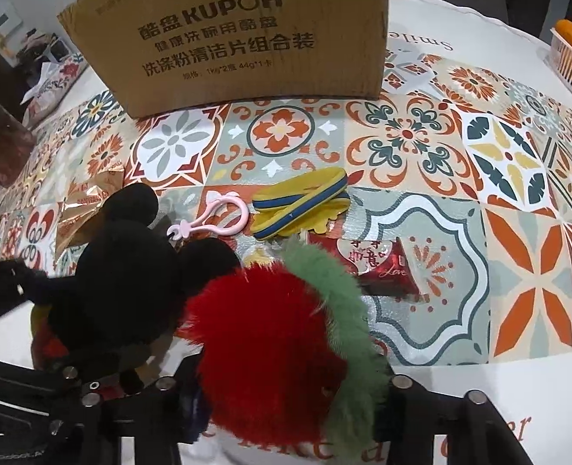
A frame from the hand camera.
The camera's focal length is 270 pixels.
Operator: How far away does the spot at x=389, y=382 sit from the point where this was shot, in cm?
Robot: 7.0 cm
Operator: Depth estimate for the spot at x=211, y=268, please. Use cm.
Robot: 13.3 cm
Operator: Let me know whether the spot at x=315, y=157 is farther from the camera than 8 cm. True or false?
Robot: True
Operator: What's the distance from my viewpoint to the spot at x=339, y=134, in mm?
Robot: 178 mm
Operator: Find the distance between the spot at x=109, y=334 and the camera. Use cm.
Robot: 10.8 cm
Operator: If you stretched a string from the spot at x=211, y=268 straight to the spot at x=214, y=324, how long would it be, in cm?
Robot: 4.9 cm
